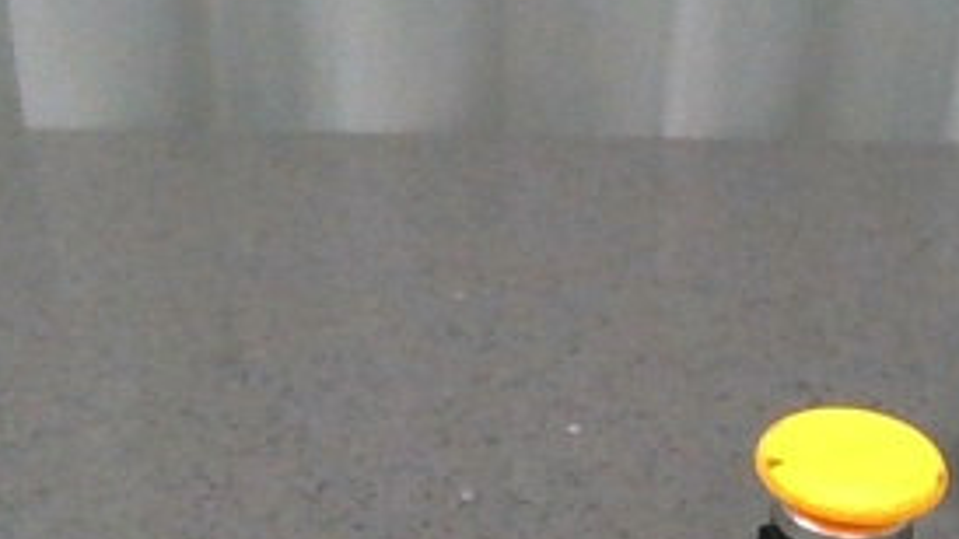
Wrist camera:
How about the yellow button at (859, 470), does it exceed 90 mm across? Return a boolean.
false

